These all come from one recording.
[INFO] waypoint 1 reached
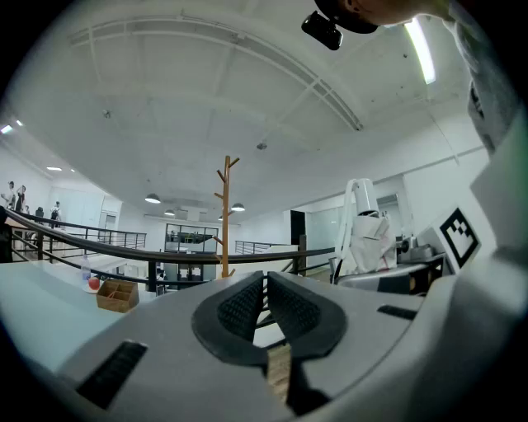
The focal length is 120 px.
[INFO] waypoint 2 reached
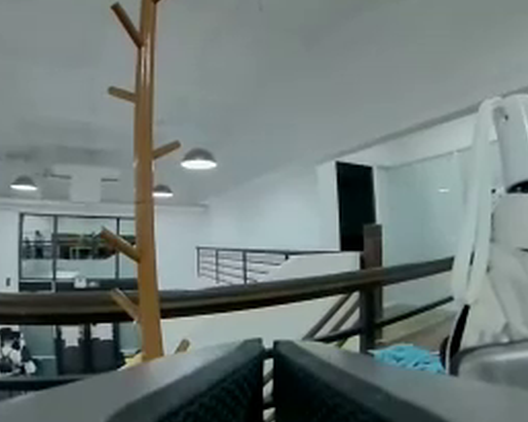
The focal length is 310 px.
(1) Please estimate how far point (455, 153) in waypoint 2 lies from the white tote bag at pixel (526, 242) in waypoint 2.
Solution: 4.97 metres.
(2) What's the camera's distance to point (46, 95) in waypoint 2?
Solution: 3.82 metres.
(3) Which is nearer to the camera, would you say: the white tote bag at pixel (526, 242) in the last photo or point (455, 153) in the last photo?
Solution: The white tote bag at pixel (526, 242) in the last photo.
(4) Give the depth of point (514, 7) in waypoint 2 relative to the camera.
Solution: 1.92 metres.
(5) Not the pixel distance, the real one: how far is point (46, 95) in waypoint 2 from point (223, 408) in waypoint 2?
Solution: 5.20 metres.
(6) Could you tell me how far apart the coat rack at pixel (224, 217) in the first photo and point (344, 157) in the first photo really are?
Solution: 3.24 metres.
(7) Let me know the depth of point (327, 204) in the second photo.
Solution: 4.47 metres.
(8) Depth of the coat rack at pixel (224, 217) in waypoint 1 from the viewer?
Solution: 0.73 metres.
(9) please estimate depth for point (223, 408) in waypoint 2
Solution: 0.08 metres.
